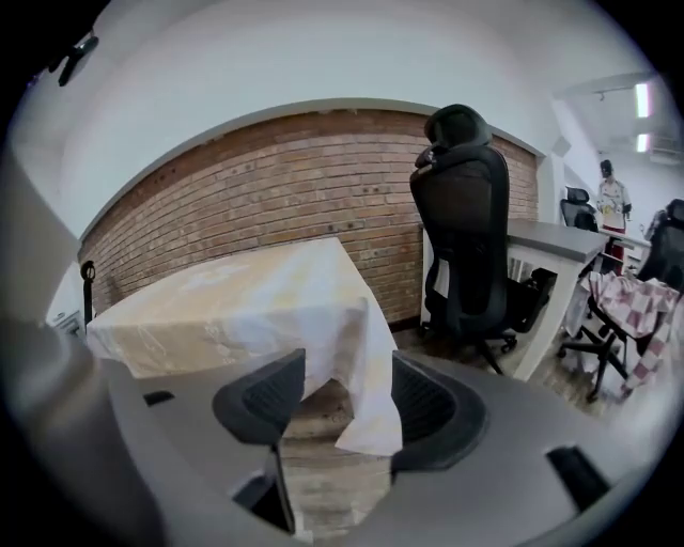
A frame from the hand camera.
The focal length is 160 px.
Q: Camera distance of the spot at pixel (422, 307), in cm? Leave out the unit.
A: 109.3
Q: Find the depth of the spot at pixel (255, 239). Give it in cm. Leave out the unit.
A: 84.0
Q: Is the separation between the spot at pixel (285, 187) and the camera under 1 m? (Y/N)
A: Y
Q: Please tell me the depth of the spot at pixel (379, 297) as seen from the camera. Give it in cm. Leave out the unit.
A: 104.9
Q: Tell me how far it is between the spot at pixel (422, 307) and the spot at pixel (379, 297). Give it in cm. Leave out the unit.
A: 34.4
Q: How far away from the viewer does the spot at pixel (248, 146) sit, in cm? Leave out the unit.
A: 67.5
